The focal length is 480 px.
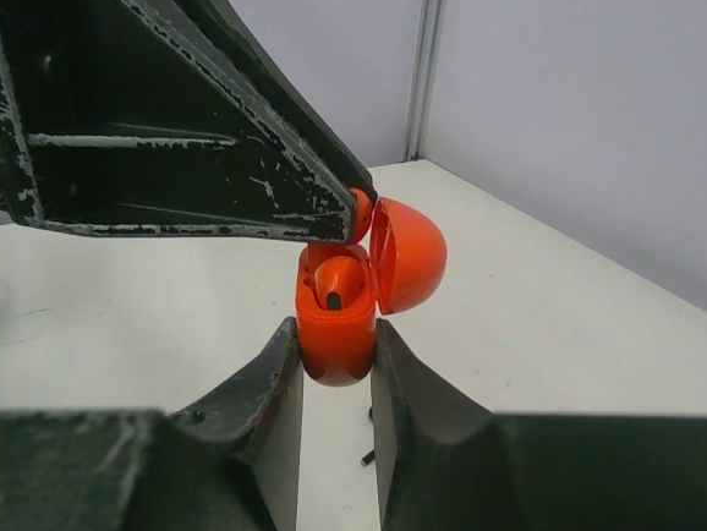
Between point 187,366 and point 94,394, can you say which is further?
point 187,366

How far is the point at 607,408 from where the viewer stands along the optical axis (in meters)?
0.40

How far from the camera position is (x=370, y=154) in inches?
36.28

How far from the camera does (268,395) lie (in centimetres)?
8.6

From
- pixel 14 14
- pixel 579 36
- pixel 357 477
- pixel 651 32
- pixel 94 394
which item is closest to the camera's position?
pixel 14 14

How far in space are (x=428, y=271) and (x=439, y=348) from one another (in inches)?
13.67

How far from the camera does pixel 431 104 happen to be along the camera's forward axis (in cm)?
88.3

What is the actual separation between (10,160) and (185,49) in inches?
1.90

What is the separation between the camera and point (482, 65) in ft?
2.50

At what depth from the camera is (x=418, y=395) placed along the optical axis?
0.09m

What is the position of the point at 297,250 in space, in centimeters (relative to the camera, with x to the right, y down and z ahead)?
(-6.8, -1.9, 58.0)

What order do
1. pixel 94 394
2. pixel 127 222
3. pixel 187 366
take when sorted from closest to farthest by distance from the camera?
pixel 127 222 < pixel 94 394 < pixel 187 366

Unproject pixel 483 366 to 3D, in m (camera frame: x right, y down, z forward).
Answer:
(0.118, 0.091, 0.432)

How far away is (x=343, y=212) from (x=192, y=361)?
336mm

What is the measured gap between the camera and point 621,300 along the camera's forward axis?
0.54 meters

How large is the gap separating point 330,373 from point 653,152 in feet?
1.96

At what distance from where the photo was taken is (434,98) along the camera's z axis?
0.87 meters

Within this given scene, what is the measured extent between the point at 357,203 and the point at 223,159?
3.5 cm

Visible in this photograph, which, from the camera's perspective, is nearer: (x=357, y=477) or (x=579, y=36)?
(x=357, y=477)

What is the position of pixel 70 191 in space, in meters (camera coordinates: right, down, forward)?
(-0.072, -0.019, 0.118)

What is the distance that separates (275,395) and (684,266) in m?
0.63

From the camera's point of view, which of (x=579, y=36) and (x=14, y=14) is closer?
(x=14, y=14)

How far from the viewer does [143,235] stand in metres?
0.12
